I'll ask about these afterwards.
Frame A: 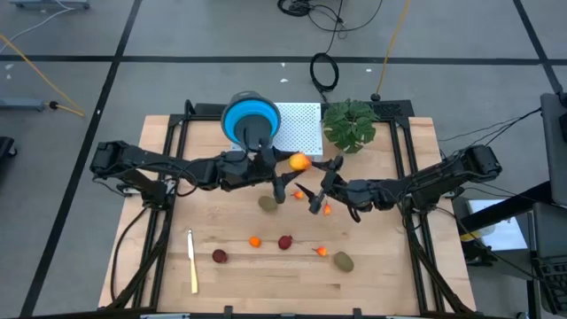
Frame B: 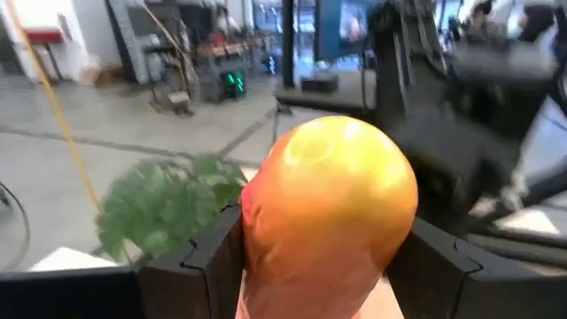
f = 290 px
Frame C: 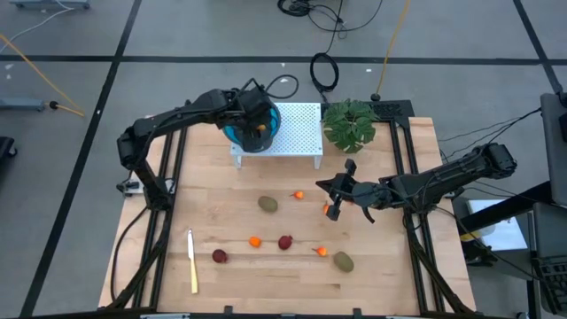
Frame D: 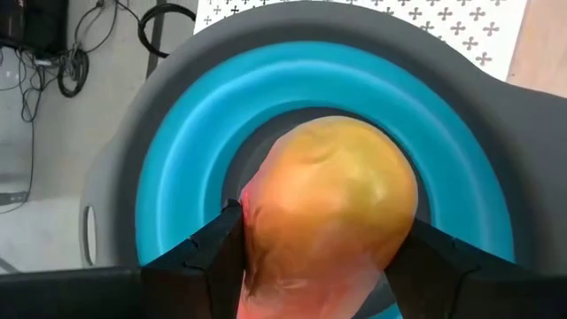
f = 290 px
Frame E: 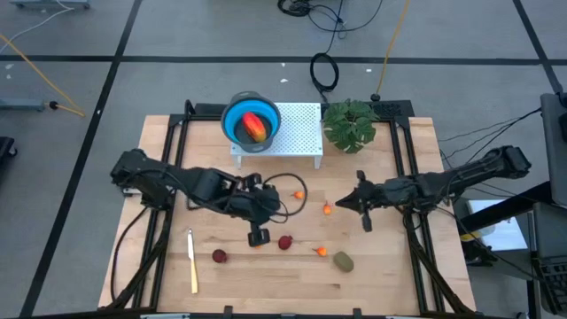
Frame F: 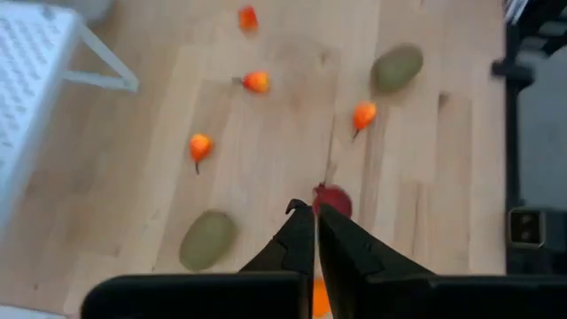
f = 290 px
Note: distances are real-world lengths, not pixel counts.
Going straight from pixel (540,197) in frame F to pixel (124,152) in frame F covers 21.6 inches.
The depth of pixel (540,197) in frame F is 14.6 inches.
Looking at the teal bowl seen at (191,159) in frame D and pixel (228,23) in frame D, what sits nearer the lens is pixel (228,23) in frame D.
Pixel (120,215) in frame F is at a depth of 14.1 inches.
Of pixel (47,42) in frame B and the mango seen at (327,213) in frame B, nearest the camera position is the mango seen at (327,213) in frame B.
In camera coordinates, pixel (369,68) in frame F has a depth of 16.0 inches.
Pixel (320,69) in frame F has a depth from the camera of 16.0 inches.
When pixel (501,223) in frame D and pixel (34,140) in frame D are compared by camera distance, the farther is pixel (34,140) in frame D.
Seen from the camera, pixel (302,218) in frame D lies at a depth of 2.9 inches.
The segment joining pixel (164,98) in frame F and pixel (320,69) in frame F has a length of 8.8 inches.
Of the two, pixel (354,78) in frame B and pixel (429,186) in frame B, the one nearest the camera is pixel (429,186) in frame B.
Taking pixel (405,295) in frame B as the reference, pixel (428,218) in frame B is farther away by 3.6 inches.
